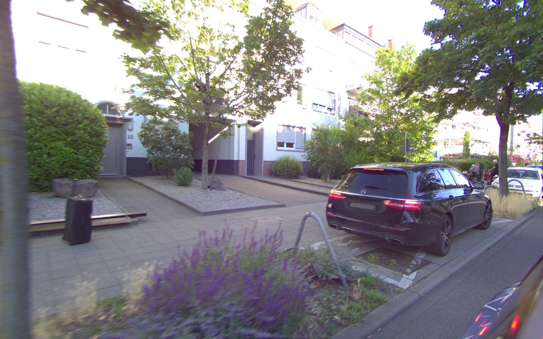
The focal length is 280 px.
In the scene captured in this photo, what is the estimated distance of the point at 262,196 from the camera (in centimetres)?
1011

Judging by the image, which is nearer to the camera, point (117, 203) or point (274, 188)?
point (117, 203)

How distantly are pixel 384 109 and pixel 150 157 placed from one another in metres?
15.0

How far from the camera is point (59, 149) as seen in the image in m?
8.28

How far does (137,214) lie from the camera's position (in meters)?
6.22

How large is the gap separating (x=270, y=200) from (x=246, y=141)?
830 cm

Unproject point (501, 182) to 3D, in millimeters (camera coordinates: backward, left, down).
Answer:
(-10788, -8995, 606)

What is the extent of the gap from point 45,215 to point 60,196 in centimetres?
201

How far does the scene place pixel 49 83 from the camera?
9117 mm

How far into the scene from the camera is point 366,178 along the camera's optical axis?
470 cm

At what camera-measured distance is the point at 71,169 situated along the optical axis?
8.47 metres

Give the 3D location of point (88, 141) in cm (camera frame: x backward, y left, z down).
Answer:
(-903, 578, -78)

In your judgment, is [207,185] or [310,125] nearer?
[207,185]

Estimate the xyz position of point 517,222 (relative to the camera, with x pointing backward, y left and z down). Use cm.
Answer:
(-723, -642, 139)

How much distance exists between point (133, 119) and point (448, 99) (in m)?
13.5

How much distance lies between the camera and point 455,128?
38.7 m

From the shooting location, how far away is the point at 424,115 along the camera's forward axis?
16.9 m

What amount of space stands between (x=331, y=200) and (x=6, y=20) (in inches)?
181

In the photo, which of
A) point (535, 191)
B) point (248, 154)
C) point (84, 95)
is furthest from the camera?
point (248, 154)

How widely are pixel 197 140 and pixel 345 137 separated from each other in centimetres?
1075

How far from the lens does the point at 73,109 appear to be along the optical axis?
8.74m

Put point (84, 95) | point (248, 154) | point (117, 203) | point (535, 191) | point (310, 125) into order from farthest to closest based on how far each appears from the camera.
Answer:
point (310, 125) > point (248, 154) > point (535, 191) > point (84, 95) > point (117, 203)

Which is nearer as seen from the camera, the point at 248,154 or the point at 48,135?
the point at 48,135
